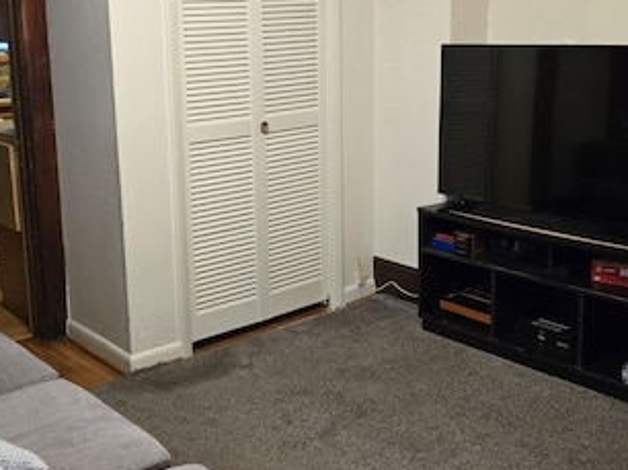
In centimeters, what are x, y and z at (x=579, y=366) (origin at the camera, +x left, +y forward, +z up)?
(-100, 334, -49)

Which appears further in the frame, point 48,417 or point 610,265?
point 610,265

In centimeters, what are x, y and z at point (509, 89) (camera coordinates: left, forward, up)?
(-79, 348, 59)

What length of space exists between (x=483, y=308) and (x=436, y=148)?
2.60 ft

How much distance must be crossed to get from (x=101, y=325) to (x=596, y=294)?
201 cm

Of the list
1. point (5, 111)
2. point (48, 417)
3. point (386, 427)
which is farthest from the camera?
point (5, 111)

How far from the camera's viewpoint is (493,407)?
125 inches

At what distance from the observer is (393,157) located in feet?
13.8

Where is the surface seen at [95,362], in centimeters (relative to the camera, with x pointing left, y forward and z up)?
(94, 366, -54)

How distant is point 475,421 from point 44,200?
6.68 ft

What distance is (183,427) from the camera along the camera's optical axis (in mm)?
3056

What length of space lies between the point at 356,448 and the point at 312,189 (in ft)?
4.88

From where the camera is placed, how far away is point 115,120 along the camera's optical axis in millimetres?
3302

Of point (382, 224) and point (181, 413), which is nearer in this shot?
point (181, 413)

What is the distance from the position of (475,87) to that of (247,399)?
5.19 feet

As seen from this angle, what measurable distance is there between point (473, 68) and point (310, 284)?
1284 mm

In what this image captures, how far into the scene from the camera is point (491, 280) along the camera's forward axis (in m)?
3.61

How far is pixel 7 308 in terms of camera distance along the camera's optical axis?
4297mm

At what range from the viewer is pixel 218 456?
2.86 m

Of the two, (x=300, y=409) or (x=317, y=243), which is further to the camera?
(x=317, y=243)

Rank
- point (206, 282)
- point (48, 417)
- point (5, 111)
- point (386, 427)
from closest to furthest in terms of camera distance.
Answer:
point (48, 417) < point (386, 427) < point (206, 282) < point (5, 111)

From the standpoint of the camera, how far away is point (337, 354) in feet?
12.0

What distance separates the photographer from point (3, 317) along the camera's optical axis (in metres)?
4.22
